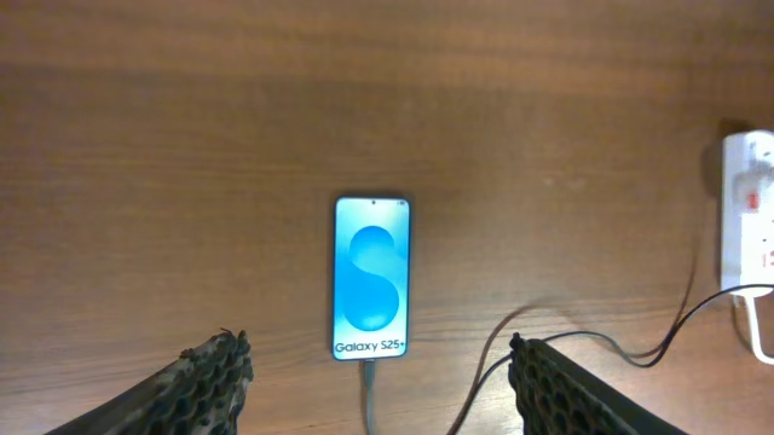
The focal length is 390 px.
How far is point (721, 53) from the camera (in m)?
0.502
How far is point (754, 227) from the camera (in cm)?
48.8
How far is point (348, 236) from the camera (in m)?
0.378
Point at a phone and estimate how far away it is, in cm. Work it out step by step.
Location: (371, 221)
Opposite edges: (369, 357), (372, 198)
Span in pixels = sqrt((372 - 369)**2 + (357 - 198)**2) = 159 px
Physical span ~ 15.7 cm
Depth = focal length * physical span / span in pixels = 390 * 15.7 / 159 = 38.5 cm
